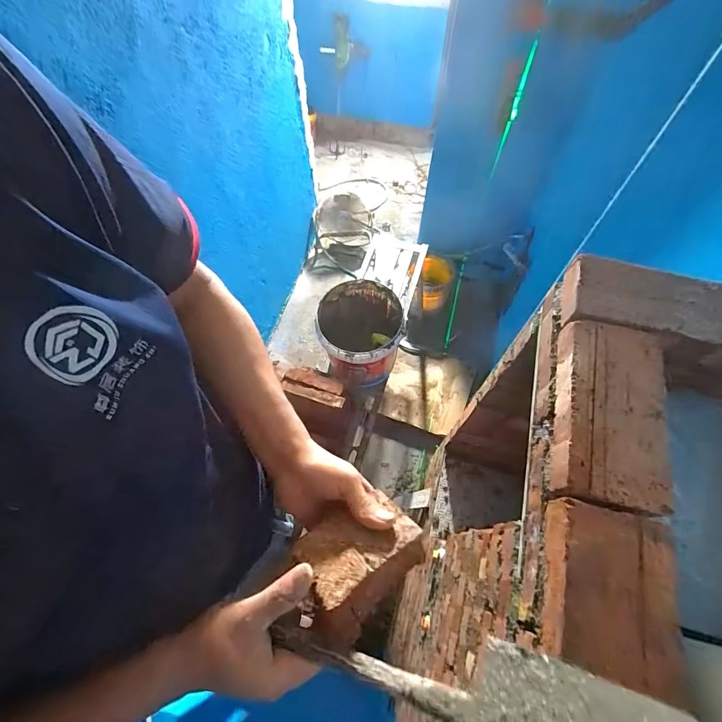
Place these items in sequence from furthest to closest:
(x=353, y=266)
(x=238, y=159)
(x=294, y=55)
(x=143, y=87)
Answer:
(x=353, y=266) → (x=294, y=55) → (x=238, y=159) → (x=143, y=87)

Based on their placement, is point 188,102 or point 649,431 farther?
point 188,102

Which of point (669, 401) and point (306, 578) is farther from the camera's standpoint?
point (669, 401)

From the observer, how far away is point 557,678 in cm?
23.4

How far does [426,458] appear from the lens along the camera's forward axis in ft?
6.992

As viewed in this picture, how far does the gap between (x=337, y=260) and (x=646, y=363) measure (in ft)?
8.255

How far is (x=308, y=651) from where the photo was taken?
0.306 m

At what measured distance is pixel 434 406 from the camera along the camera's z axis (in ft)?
7.124

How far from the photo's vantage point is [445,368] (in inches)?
92.10

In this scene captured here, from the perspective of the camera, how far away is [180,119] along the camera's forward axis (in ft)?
3.960

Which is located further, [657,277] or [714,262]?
[714,262]

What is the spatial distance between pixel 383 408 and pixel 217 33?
5.912 ft

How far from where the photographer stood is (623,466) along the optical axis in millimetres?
392

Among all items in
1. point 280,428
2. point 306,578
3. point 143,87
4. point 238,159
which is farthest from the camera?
point 238,159

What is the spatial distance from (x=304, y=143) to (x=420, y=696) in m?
2.496

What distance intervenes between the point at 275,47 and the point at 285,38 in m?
0.095

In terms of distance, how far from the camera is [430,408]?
2.172 m

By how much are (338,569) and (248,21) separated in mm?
1878

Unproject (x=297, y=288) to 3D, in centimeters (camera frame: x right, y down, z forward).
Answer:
(-46.5, -52.9, 273.8)

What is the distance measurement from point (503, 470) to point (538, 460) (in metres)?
0.843

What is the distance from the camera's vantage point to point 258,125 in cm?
171.9

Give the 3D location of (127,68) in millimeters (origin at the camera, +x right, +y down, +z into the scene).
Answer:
(-644, -808, 1031)

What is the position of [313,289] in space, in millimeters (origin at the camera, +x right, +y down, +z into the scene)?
(-351, -526, 2747)
